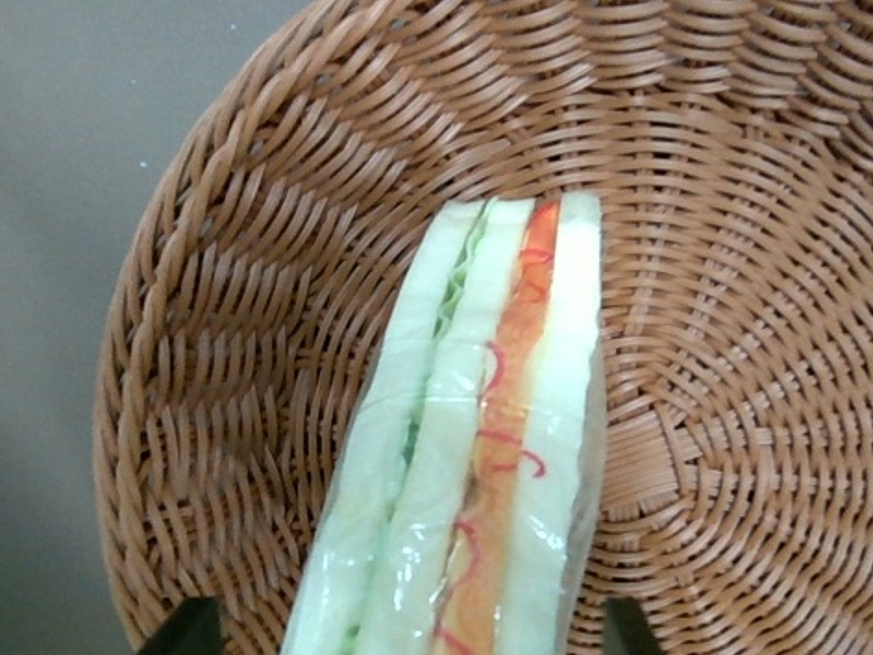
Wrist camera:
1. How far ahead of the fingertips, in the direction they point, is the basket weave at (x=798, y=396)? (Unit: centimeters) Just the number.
5.9
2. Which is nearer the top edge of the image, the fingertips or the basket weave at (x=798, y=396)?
the basket weave at (x=798, y=396)
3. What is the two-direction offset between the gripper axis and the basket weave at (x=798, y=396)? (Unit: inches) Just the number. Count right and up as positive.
(+4.4, +1.6)
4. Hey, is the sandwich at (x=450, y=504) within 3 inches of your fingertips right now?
yes
